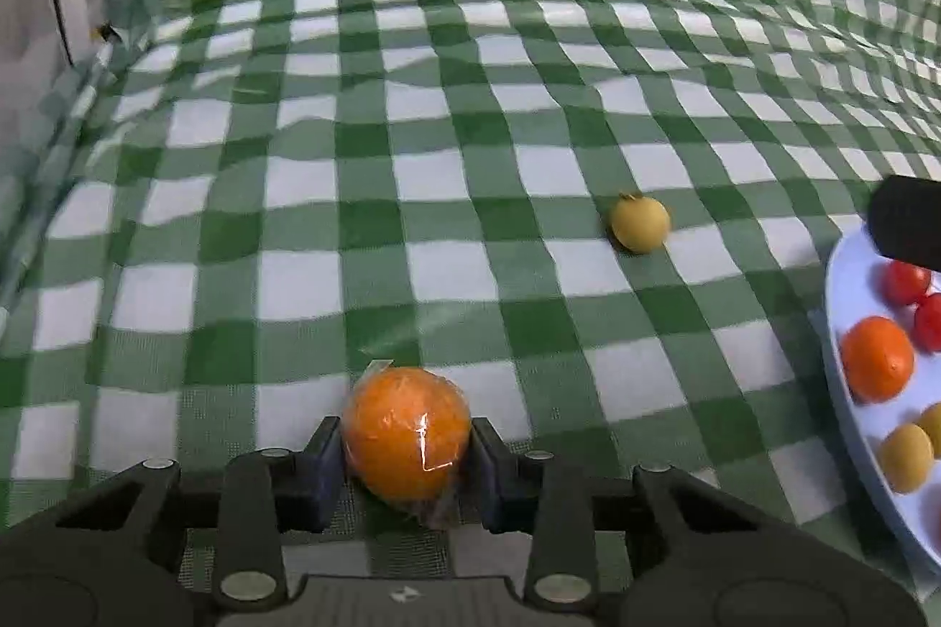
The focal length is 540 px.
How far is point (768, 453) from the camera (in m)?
0.162
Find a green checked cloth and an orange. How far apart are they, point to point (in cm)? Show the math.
Green checked cloth: pixel (385, 88), depth ~ 28.9 cm
Orange: pixel (405, 419), depth ~ 13.4 cm
Offset across the image ~ 15.1 cm
Depth offset = 28.9 - 13.4 = 15.5 cm
Straight-line distance = sqrt(offset across the image**2 + depth offset**2) = sqrt(15.1**2 + 15.5**2) = 21.6 cm
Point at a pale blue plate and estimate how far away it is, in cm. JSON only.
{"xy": [860, 277], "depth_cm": 20.4}
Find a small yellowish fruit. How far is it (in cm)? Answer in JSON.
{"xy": [640, 221], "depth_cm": 22.1}
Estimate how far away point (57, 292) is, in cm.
20.2
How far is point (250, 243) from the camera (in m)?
0.220
